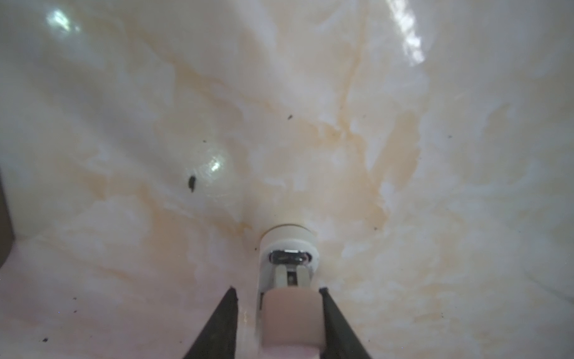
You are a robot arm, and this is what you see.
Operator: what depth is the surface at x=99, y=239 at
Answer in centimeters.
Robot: 9.3
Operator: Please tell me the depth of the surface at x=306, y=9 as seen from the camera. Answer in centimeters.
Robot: 5.3
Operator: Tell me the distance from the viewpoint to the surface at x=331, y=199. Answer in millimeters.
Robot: 87
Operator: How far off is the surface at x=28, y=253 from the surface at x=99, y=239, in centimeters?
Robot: 4.1
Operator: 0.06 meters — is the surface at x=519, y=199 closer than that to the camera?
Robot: no
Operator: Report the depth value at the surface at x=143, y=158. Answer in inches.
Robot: 2.8
